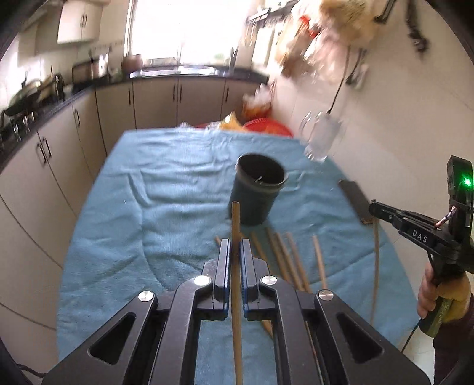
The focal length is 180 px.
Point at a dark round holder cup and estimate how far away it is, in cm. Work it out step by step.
Position in the image: (254, 167)
Edge pixels: (234, 179), (274, 200)
Size in the image = √((274 - 234)² + (200 - 179)²) = 45 px
Physical size ≈ 6.9 cm
Distance = focal length × physical size / size in the image = 180 × 6.9 / 45 = 27.6 cm
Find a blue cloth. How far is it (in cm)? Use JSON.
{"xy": [153, 213], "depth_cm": 30.1}
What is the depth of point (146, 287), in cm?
20.8
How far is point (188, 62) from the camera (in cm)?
147.2
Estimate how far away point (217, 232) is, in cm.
29.9
